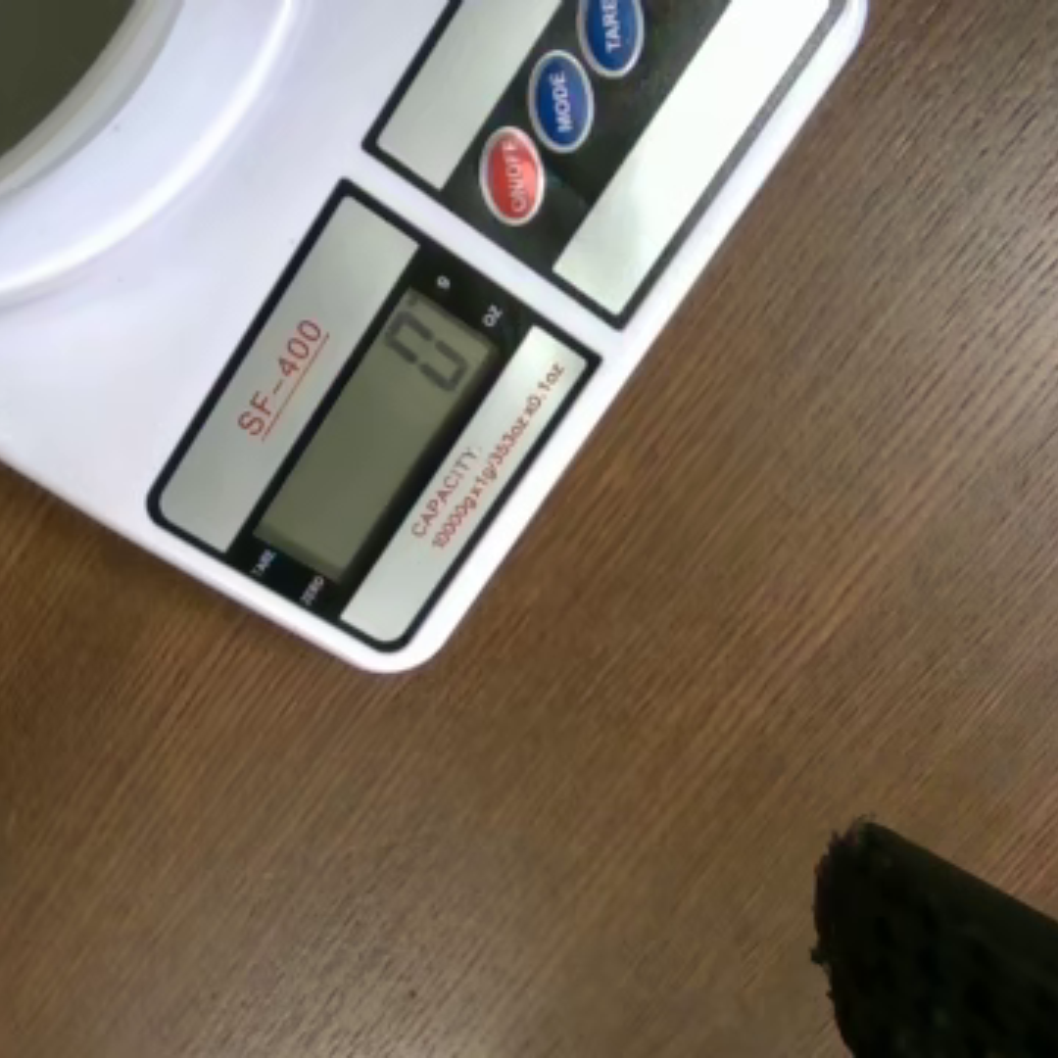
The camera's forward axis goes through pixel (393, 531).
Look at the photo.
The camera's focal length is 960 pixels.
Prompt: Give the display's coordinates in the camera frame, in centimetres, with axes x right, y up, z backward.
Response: 0.3, 2.6, -17.1

